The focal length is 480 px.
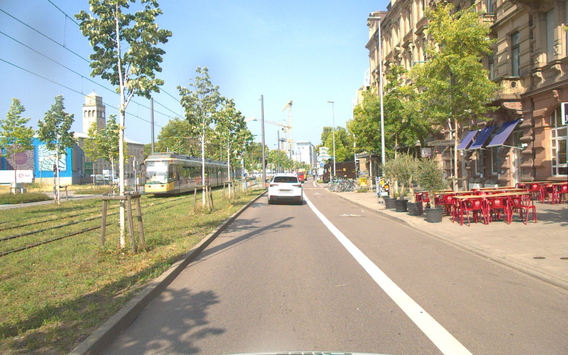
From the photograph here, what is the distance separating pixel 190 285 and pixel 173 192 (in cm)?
3263

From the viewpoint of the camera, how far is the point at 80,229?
48.4 feet

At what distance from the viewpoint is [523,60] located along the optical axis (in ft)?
73.9

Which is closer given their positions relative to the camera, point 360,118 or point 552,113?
point 552,113

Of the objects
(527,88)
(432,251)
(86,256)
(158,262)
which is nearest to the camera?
(158,262)

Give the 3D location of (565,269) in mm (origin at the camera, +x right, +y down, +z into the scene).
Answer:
(4348, 1417, 7504)

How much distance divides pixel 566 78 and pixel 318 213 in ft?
36.5

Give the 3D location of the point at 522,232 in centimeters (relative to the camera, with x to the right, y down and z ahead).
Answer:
(564, 132, 1154)

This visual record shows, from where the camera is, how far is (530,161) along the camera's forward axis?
22.0m

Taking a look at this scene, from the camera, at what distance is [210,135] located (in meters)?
19.1

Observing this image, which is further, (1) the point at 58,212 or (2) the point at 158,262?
(1) the point at 58,212

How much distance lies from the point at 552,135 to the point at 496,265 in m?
15.0

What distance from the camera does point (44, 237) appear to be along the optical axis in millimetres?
12709

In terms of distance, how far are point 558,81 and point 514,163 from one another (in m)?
5.56

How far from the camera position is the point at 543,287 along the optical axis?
6633 millimetres

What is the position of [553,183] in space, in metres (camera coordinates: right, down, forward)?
(9.82, 0.32, 17.71)

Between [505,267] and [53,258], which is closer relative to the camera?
[505,267]

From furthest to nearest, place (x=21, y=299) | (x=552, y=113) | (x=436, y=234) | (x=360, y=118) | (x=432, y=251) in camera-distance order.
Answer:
(x=360, y=118)
(x=552, y=113)
(x=436, y=234)
(x=432, y=251)
(x=21, y=299)

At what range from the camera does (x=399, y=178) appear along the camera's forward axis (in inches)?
652

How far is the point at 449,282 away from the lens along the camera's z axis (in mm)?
6930

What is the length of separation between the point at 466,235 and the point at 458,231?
0.81 metres

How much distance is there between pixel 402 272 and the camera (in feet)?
24.8

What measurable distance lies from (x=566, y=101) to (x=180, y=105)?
15.3 meters
